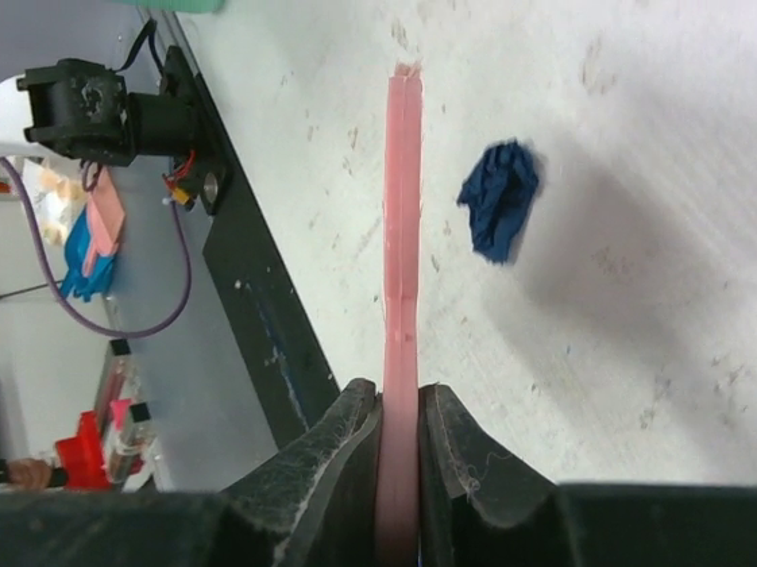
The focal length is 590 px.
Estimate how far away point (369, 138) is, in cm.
40.7
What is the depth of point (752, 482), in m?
0.24
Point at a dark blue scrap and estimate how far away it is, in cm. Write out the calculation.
Location: (499, 188)
Endpoints: (473, 249), (519, 145)
Size in the image = √((519 - 473)² + (249 - 145)²) = 114 px
Real size ≈ 6.0 cm
Distance = focal length × real size / size in the image = 590 × 6.0 / 114 = 31.1 cm
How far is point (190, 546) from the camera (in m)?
0.03
